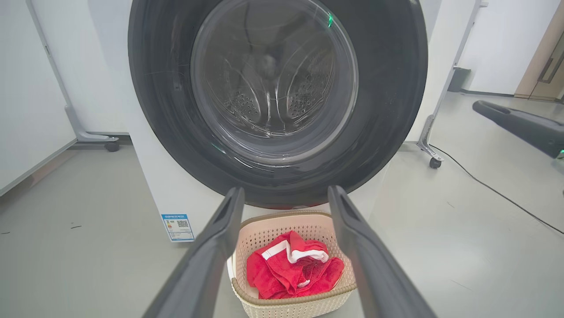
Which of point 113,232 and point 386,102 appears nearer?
point 386,102

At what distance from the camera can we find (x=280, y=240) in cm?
47.6

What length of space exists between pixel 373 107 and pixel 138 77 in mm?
337

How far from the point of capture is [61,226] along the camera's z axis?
1.858ft

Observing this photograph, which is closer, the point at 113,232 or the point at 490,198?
the point at 113,232

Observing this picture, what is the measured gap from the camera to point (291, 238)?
18.17 inches

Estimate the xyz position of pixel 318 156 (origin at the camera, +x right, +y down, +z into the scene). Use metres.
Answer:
(0.066, 0.004, 0.387)

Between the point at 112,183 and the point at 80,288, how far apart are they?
371 millimetres

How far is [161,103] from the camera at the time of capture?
0.311 m

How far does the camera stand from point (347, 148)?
0.366 m

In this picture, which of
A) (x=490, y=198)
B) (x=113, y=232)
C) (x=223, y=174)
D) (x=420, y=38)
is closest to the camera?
(x=420, y=38)

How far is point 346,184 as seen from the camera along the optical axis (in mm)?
375

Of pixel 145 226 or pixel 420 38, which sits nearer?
pixel 420 38

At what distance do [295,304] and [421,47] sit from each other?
41.5 centimetres

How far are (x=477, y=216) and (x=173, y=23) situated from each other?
3.209ft

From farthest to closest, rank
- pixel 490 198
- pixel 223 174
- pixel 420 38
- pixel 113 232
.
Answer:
pixel 490 198
pixel 113 232
pixel 223 174
pixel 420 38

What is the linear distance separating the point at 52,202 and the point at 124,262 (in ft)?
1.155

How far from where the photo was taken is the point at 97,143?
0.898m

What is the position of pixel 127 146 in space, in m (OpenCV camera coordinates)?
(-0.667, -0.031, 0.926)

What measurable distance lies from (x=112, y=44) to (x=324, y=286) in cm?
53.0

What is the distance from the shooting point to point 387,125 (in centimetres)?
32.6

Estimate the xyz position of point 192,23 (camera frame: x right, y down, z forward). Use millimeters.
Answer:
(-119, -174, 285)

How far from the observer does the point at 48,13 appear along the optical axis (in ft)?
2.126
